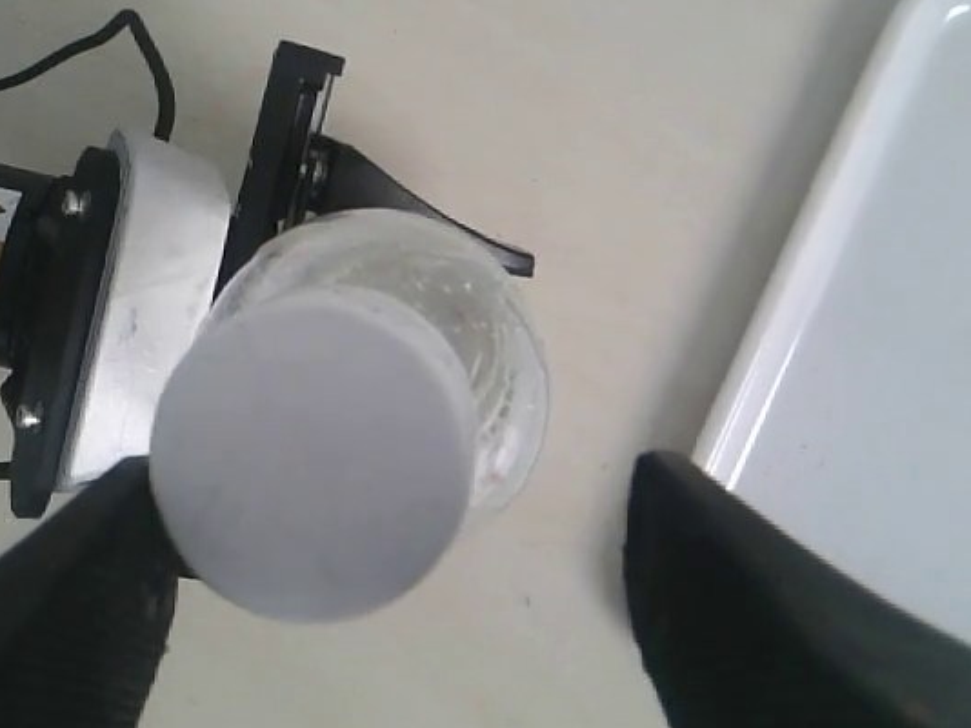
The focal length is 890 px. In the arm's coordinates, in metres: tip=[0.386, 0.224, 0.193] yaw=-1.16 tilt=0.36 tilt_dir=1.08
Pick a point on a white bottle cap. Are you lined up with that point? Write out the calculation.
White bottle cap: pixel (317, 423)
Where the gripper would land: (405, 522)
Gap right in the image ≈ -0.006 m
Gap up in the image ≈ 0.018 m
Image right, in the arm's axes = (cos(yaw), sin(yaw)) = (cos(-1.16), sin(-1.16)) = (0.399, -0.917)
Image up, in the arm's axes = (-sin(yaw), cos(yaw)) = (0.917, 0.399)
Move = gap right * image right + gap up * image up = -0.006 * (0.399, -0.917) + 0.018 * (0.917, 0.399) = (0.014, 0.013) m
Target = tip + move = (0.386, 0.224) + (0.014, 0.013) = (0.400, 0.237) m
Length of the move = sqrt(0.014^2 + 0.013^2) = 0.019 m
Lined up (within 0.02 m)? 0.019 < 0.02, so yes
